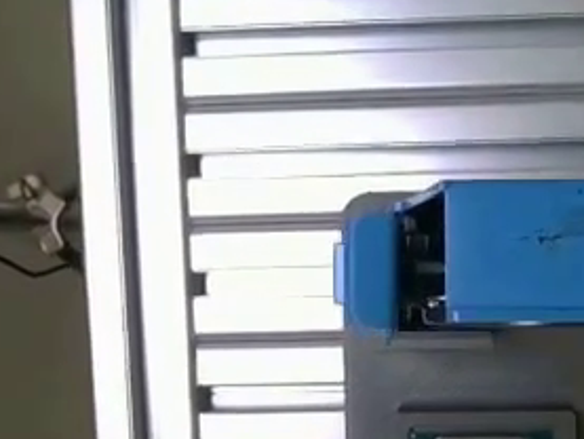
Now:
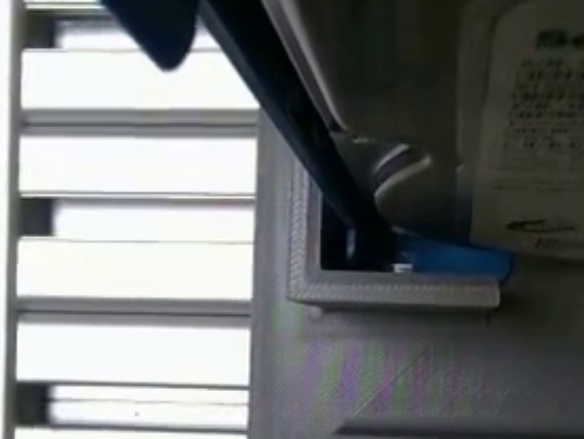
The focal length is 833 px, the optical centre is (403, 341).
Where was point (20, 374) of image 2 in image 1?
[199, 380]
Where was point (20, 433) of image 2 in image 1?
[202, 417]
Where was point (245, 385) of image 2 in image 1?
[340, 382]
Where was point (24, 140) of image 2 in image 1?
[192, 235]
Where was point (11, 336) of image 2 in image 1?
[192, 357]
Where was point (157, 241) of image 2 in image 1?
[280, 296]
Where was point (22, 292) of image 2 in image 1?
[197, 330]
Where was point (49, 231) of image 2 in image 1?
[211, 291]
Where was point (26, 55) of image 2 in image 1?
[190, 181]
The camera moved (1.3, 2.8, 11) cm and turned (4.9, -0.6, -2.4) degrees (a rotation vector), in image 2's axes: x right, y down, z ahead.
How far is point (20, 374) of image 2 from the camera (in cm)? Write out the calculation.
Same point in image 1: (199, 380)
Lens distortion: small
Without the rotation = (199, 380) rotated by (-4.9, 0.6, 2.4) degrees = (204, 443)
Shift in x = 204 - 20 = 184 px
Pixels from centre = 204 - 403 = -199 px
Depth = (focal length * move right - pixels from centre * move ahead) / shift = (833 * 1.3 - (-199) * 11) / 184 = (1082.9 - (-2189)) / 184 = 3271.9 / 184 = 17.8 cm
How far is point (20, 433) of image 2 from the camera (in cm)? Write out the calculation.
Same point in image 1: (202, 417)
Lens distortion: small
Without the rotation = (202, 417) rotated by (-4.9, 0.6, 2.4) degrees = (205, 481)
Shift in x = 205 - 20 = 185 px
Pixels from centre = 205 - 403 = -198 px
Depth = (focal length * move right - pixels from centre * move ahead) / shift = (833 * 1.3 - (-198) * 11) / 185 = (1082.9 - (-2178)) / 185 = 3260.9 / 185 = 17.6 cm
